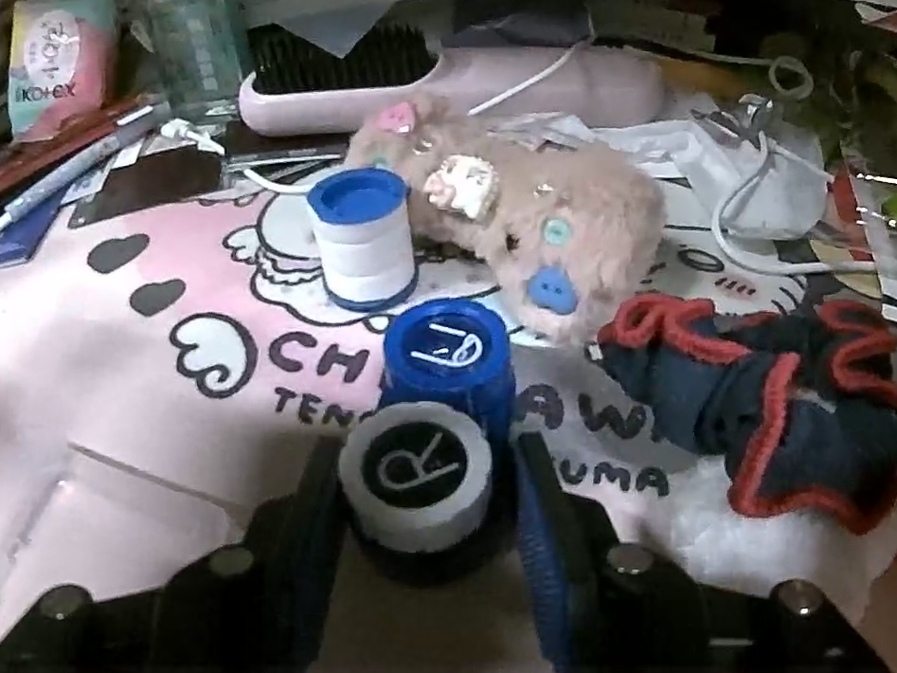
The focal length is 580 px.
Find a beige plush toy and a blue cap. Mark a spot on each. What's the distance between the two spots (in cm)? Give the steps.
Beige plush toy: at (565, 228), depth ≈ 15.3 cm
Blue cap: at (360, 194), depth ≈ 17.0 cm
Difference across the image ≈ 5.8 cm
Depth difference = 17.0 - 15.3 = 1.7 cm
Distance = sqrt(difference across the image^2 + depth difference^2) = sqrt(5.8^2 + 1.7^2) = 6.0 cm
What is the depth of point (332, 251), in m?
0.164
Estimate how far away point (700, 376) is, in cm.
9.9
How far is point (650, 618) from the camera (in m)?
0.064
